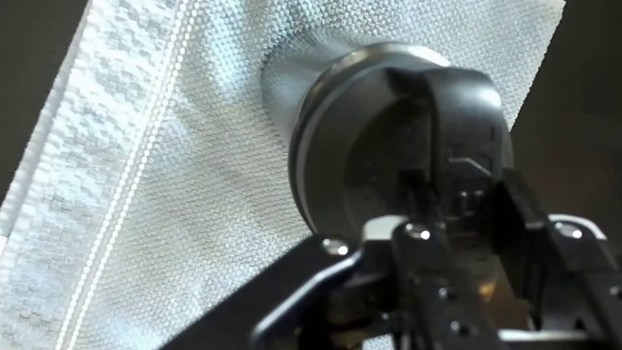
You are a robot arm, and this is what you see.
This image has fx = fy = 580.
Question: what's the real distance the spot at 175,44 to the spot at 116,191
1. 21 inches
2. 45 inches
3. 10 inches
4. 5 inches
Answer: 4. 5 inches

Question: How far does the camera sit from the spot at 326,109?
1. 19 inches
2. 8 inches
3. 12 inches
Answer: 2. 8 inches

Question: Could you work out the distance between the spot at 326,109 and the spot at 179,159?
1. 10 inches
2. 6 inches
Answer: 1. 10 inches

Question: how far away is the spot at 179,159 from the camera in this shot
1. 17 inches
2. 62 inches
3. 33 inches
Answer: 1. 17 inches

Question: Which is further off, the spot at 116,191 or the spot at 535,307?
1. the spot at 535,307
2. the spot at 116,191
Answer: 2. the spot at 116,191

Question: Estimate the camera's range to the spot at 53,116.
1. 16 inches
2. 8 inches
Answer: 1. 16 inches

